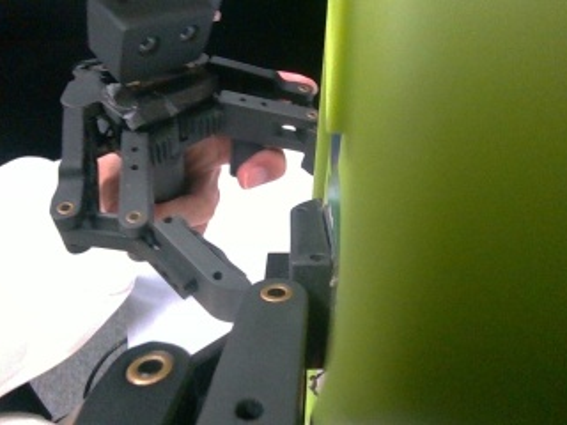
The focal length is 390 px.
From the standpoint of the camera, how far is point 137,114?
6.32 inches

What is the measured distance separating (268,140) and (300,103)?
0.035 meters

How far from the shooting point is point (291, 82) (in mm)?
204

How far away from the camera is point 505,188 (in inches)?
1.72

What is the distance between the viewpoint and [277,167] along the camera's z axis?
18.5cm

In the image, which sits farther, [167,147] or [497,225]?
[167,147]

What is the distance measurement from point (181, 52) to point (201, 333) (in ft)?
0.703

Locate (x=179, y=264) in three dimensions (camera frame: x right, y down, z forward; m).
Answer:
(-0.033, 0.017, 0.125)

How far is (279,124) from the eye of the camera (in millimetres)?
182

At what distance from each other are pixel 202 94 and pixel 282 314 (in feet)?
0.476

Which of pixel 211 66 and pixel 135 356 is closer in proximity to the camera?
pixel 135 356

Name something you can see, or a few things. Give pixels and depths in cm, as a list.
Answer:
- case [498,213]: 4.5 cm

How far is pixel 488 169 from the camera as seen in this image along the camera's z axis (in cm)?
4.3

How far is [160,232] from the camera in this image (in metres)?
0.124

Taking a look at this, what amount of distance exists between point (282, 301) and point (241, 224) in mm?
339

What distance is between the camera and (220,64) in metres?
0.198

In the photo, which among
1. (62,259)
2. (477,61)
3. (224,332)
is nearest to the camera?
(477,61)

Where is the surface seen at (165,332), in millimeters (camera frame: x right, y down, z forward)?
(-98, 99, 320)
